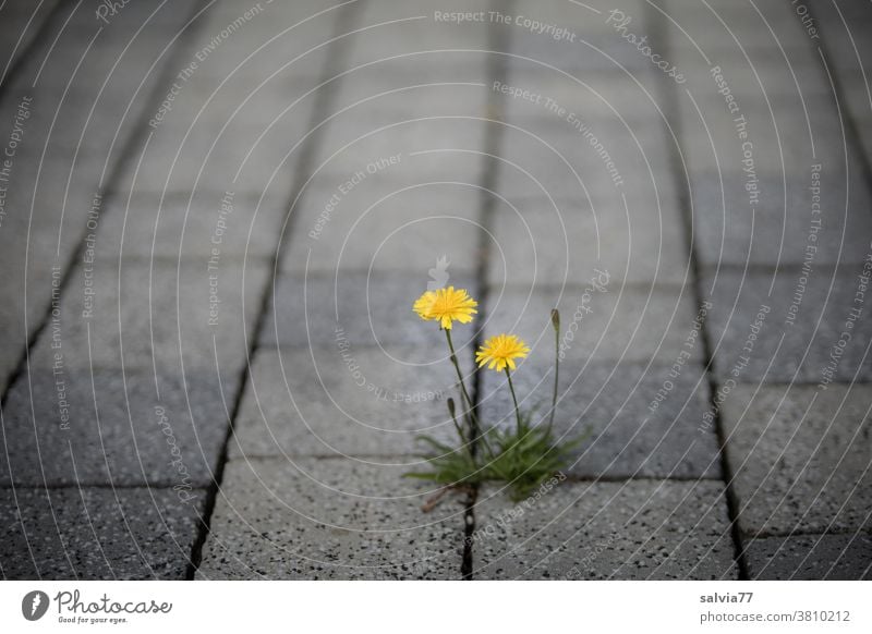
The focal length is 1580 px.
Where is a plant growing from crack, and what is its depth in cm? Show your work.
Pixel: (493, 443)
Endpoints: (458, 289), (512, 498)
Apparent span = √((512 - 458)² + (498 - 289)²) = 216 px
True span ≈ 12.2 cm
Distance from the camera = focal length × true span / apparent span = 1580 × 12.2 / 216 = 89.2 cm
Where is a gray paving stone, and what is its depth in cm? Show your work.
Pixel: (328, 525)
Endpoints: (213, 519), (461, 529)
Apparent span = √((461 - 213)² + (529 - 519)²) = 248 px
True span ≈ 13.7 cm
Distance from the camera = focal length × true span / apparent span = 1580 × 13.7 / 248 = 87.3 cm
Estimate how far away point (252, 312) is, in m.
1.02
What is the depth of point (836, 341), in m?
0.97
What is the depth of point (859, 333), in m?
0.97
